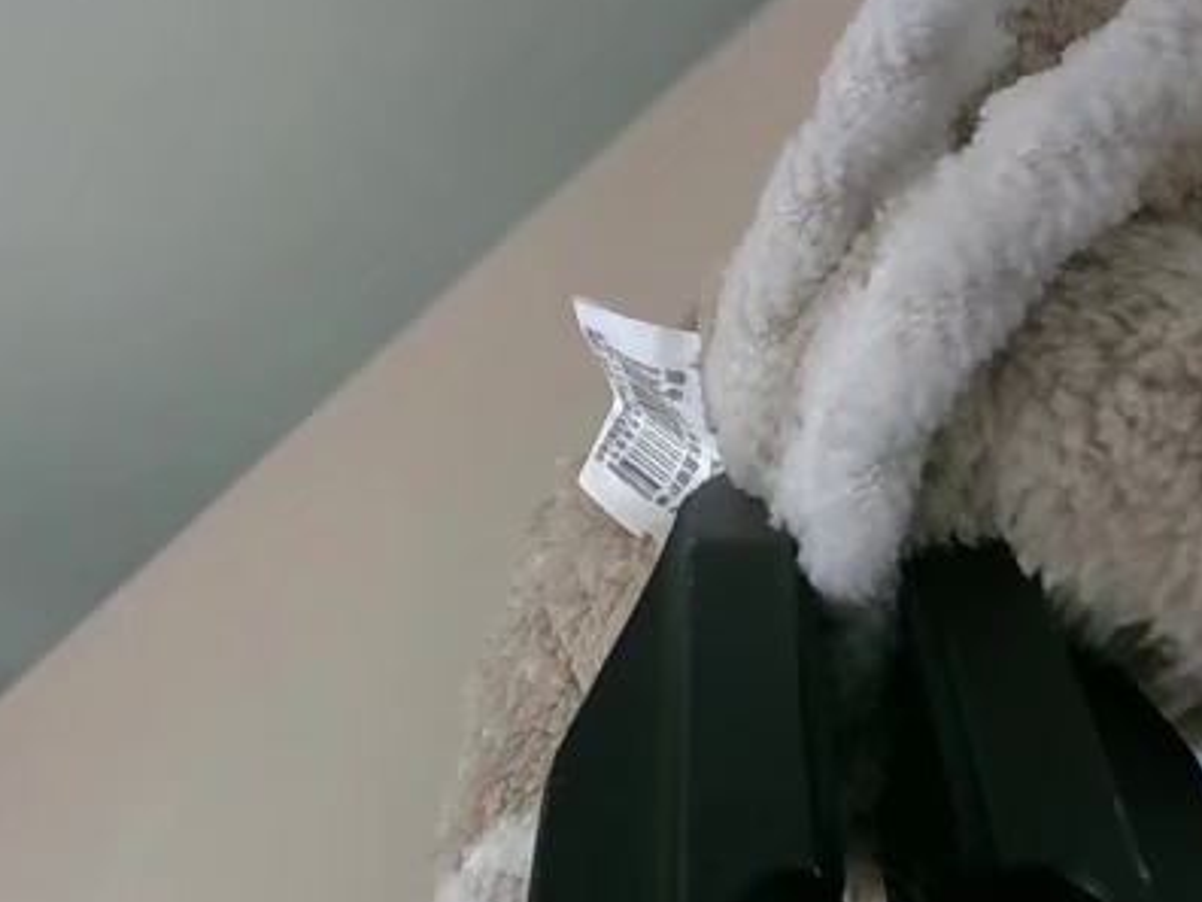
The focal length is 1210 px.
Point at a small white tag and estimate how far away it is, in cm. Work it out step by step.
Pixel: (651, 460)
Edge pixels: (644, 324), (651, 536)
Size in pixels = √((651 − 644)² + (536 − 324)²) = 212 px
True size ≈ 2.0 cm
Distance = focal length × true size ÷ size in pixels = 1210 × 2.0 ÷ 212 = 11.4 cm
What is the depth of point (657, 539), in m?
0.111
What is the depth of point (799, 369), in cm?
7.5
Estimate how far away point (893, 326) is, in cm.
6.8
